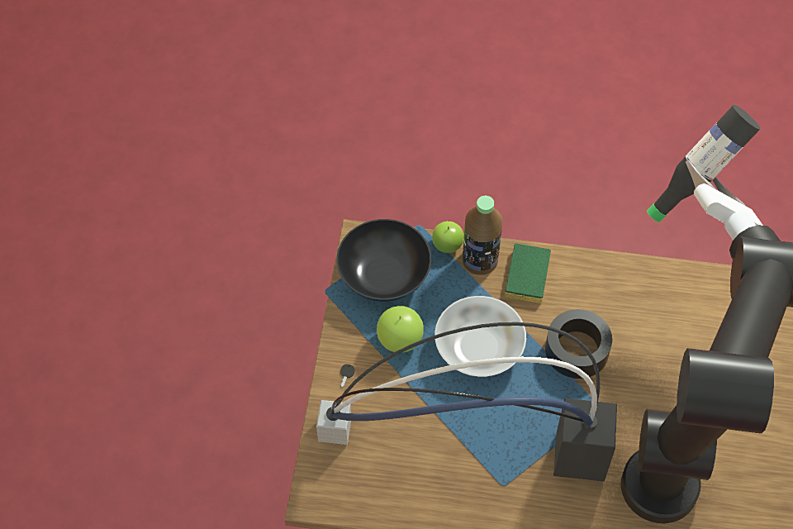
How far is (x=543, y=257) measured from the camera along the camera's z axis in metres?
2.562

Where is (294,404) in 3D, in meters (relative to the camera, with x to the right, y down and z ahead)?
(-0.239, 0.328, 3.230)

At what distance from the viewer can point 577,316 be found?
246.7cm

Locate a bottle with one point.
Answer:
[707,158]

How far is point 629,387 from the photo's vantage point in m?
2.449

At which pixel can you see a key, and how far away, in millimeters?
[347,373], 2461 millimeters

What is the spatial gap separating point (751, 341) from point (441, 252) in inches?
32.96

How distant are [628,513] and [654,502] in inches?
2.10

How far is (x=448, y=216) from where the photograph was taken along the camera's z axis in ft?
11.494

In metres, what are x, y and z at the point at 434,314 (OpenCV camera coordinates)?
(0.069, 0.091, 2.524)

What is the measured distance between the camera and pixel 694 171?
227.3cm

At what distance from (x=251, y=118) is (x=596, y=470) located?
1699mm

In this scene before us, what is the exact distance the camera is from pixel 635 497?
7.558 feet

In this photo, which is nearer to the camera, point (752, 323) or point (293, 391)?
point (752, 323)

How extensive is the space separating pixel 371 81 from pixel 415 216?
45.4cm

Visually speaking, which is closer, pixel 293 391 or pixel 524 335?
pixel 524 335

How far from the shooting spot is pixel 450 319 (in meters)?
2.490

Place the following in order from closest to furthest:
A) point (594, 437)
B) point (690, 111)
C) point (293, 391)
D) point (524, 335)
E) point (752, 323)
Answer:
1. point (752, 323)
2. point (594, 437)
3. point (524, 335)
4. point (293, 391)
5. point (690, 111)

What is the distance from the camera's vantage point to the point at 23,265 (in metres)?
3.430
